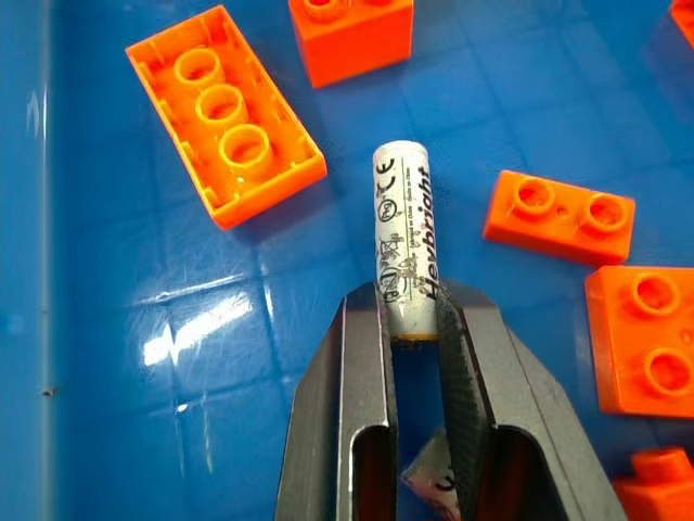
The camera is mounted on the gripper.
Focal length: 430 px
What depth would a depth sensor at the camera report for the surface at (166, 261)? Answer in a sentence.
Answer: From the viewpoint of this photo, the surface at (166, 261) is 122 millimeters away.
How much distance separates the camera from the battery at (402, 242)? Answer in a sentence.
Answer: The estimated depth of the battery at (402, 242) from the camera is 105 millimeters.
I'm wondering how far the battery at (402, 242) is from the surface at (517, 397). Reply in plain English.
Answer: Straight-line distance, the surface at (517, 397) to the battery at (402, 242): 50 millimeters.
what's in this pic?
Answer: A two-jaw gripper at a white cylindrical battery on a glossy blue surface, with orange toy bricks scattered around.
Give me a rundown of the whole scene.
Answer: A dark metal gripper reaches in from the bottom, with its two jaws around the near end of a white Heybright battery. Several bright orange toy bricks lie around it on a shiny blue surface, some cut off by the frame. A small crumpled-looking pale piece with dark markings is partly visible between the jaws near the bottom.
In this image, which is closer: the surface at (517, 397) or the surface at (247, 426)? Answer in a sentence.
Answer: Of the surface at (517, 397) and the surface at (247, 426), the one in front from the camera's view is the surface at (517, 397).
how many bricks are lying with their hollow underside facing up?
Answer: Just one
